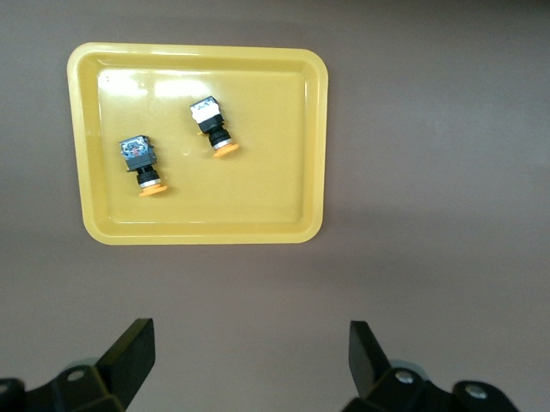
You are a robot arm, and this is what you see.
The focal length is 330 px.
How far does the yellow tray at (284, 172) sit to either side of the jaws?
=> Right: 0.9 inches.
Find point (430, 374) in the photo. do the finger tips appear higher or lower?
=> Higher.
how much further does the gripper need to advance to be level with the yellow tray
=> 13.2 inches.
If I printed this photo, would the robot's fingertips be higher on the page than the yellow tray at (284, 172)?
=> No.
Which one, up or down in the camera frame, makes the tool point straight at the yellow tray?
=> Up.
